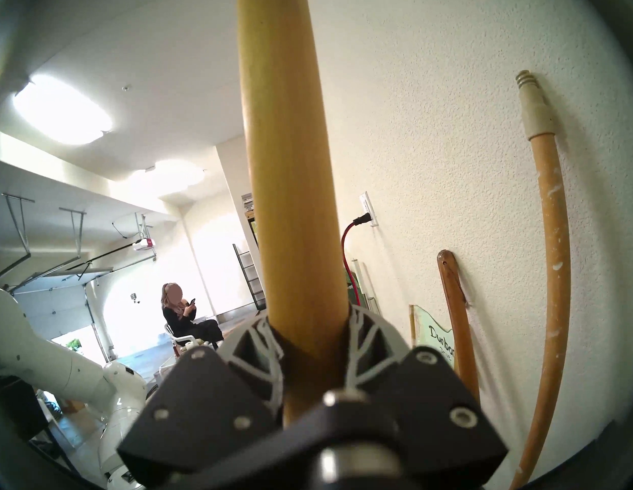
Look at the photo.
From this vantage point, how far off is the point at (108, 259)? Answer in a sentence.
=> Relative to the camera, the point at (108, 259) sits at a depth of 204.2 inches.
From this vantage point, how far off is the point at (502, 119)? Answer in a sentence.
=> Relative to the camera, the point at (502, 119) sits at a depth of 10.2 inches.
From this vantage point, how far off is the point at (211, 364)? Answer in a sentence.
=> Relative to the camera, the point at (211, 364) sits at a depth of 2.9 inches.
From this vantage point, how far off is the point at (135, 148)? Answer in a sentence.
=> Relative to the camera, the point at (135, 148) sits at a depth of 122.6 inches.
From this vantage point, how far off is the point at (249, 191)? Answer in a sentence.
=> Relative to the camera, the point at (249, 191) sits at a depth of 150.5 inches.
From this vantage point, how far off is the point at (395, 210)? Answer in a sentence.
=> Relative to the camera, the point at (395, 210) sits at a depth of 24.7 inches.
